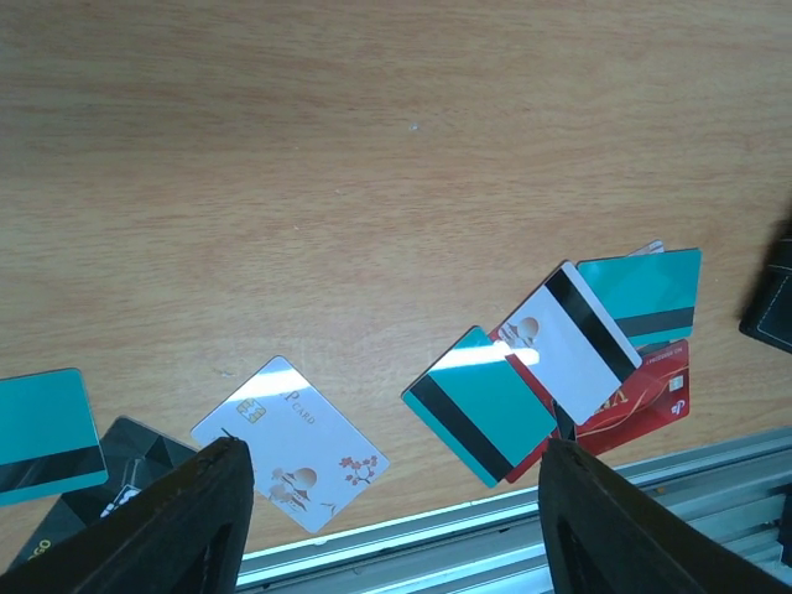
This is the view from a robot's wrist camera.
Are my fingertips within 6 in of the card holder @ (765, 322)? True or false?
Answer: false
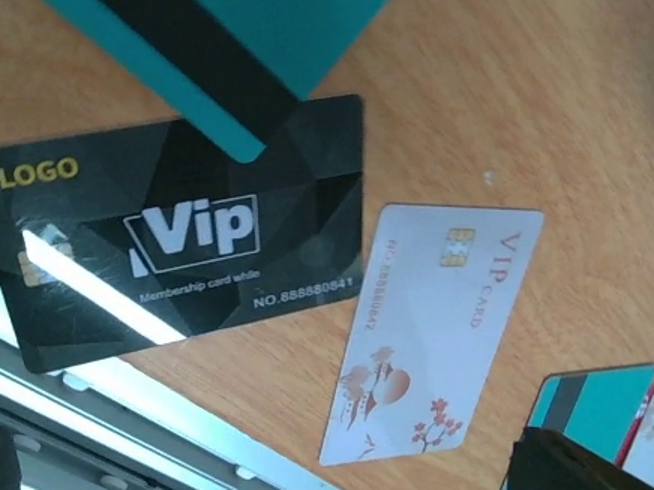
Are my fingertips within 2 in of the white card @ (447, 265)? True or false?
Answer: false
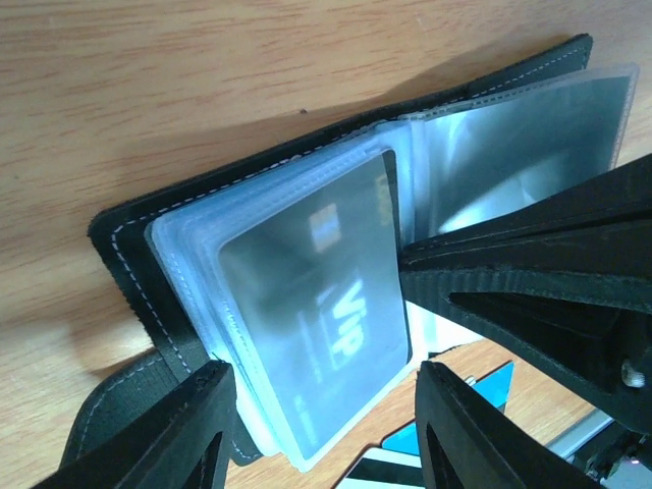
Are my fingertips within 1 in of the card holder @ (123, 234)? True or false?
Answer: false
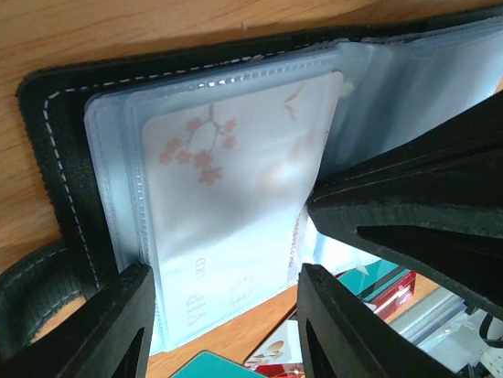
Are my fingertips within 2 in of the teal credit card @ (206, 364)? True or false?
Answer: false
